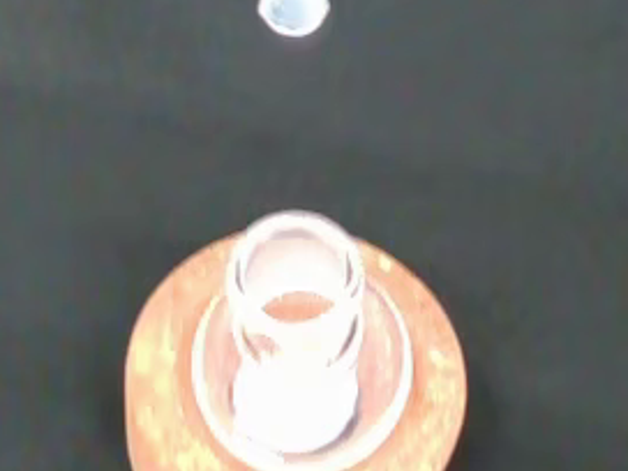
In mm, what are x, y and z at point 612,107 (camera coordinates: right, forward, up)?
(89, 414, 38)

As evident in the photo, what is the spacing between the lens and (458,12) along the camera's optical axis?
42.7cm

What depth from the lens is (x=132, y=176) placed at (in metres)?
0.383

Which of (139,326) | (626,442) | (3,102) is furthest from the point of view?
(3,102)

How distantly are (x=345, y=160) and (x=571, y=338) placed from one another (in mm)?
80

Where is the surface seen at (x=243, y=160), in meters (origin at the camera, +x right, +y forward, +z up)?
(-0.019, 0.390, 0.021)

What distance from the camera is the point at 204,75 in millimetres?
404

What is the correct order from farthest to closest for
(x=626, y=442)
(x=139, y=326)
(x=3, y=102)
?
1. (x=3, y=102)
2. (x=626, y=442)
3. (x=139, y=326)

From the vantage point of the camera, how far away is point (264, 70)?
40.7 cm

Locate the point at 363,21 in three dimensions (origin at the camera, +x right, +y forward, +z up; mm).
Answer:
(15, 421, 64)

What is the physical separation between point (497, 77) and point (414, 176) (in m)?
0.046

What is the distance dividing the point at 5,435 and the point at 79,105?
0.324ft

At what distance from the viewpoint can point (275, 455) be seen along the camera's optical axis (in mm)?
315

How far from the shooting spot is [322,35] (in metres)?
0.416

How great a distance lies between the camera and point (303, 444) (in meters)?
0.315

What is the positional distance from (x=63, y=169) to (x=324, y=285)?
11.6 centimetres

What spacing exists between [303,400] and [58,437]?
7.0 centimetres

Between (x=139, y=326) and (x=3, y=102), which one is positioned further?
(x=3, y=102)

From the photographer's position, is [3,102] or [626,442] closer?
[626,442]

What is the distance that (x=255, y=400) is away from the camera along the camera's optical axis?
30.9 cm

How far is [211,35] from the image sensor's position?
411 mm

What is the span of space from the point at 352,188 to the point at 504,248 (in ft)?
0.148
